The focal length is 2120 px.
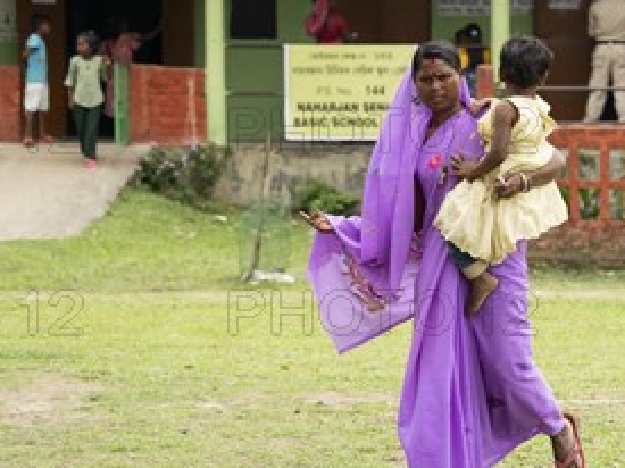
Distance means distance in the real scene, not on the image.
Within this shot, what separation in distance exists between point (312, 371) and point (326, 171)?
988 cm

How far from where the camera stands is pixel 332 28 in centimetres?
2329

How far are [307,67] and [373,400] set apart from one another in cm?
1118

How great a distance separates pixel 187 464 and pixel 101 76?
13329 mm

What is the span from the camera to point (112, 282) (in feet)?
56.3

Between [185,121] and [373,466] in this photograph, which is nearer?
[373,466]

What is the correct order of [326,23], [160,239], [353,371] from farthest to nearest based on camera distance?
[326,23], [160,239], [353,371]

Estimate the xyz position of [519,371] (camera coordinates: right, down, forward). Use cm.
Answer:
(80, 53, 816)

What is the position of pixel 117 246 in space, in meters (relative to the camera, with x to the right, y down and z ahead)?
(-1.75, 0.11, 19.22)

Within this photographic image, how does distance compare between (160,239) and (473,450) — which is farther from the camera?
(160,239)

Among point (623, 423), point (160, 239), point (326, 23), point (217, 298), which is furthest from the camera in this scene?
point (326, 23)

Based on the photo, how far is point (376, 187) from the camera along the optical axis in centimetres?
844

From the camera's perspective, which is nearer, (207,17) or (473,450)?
(473,450)

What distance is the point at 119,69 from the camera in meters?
22.6

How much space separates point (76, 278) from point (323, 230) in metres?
9.02

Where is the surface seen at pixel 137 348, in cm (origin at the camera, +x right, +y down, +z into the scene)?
(-106, 69, 1296)

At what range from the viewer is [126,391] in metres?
11.1

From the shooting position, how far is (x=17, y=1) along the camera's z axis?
25.0 meters

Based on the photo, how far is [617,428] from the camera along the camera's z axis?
9.88 metres

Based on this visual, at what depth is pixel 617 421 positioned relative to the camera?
10080 mm

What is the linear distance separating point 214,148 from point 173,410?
38.1 ft

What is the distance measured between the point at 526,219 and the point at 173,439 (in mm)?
2307

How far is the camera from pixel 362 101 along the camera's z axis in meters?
21.8
